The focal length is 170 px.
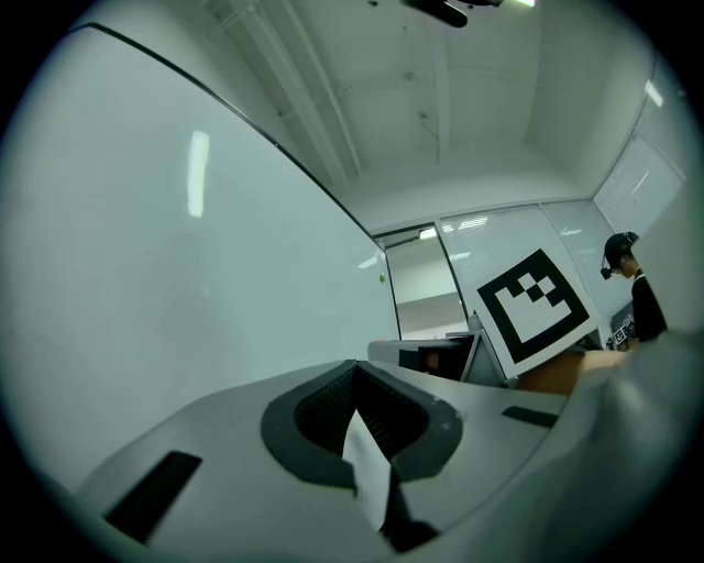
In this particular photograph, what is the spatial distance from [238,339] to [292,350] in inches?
2.86

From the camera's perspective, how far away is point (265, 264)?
0.204 m

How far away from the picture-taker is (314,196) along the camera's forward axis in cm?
35.4

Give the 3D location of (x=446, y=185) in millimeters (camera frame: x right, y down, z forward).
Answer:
(1035, -1069, 1565)

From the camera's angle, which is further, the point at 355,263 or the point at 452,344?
the point at 355,263

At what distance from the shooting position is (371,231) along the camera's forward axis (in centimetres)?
161.8

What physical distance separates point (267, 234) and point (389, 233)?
1507 mm

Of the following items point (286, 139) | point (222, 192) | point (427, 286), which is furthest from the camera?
point (427, 286)

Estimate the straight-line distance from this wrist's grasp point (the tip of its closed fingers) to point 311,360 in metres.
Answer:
0.143

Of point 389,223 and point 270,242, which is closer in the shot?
point 270,242

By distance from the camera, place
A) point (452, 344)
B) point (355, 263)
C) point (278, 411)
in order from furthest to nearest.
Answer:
1. point (355, 263)
2. point (452, 344)
3. point (278, 411)

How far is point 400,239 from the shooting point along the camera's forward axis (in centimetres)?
307.8

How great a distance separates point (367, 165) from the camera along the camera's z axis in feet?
6.691

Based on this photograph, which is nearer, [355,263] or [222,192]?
[222,192]

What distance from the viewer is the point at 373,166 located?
6.594ft

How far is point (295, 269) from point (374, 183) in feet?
6.768

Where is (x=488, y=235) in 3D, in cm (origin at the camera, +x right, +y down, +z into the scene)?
(122.5, -40.6, 123.0)

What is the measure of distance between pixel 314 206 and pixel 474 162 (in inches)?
94.75

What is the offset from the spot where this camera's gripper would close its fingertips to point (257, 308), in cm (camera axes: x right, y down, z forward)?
(-12.0, -2.1, 6.8)

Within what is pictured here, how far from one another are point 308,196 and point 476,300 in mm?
363

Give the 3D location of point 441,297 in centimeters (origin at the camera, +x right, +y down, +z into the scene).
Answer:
(155.0, 29.5, 270.7)

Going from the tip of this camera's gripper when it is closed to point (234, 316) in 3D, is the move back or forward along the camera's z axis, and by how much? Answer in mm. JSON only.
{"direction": "forward", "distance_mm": 41}

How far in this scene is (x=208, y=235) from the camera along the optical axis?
0.473 ft

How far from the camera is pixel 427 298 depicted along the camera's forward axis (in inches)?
110.29

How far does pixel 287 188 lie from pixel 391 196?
5.700 feet

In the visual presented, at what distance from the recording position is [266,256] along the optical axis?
20.9cm

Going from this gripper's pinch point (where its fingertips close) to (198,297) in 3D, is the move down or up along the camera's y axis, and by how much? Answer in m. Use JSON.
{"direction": "up", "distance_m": 0.037}
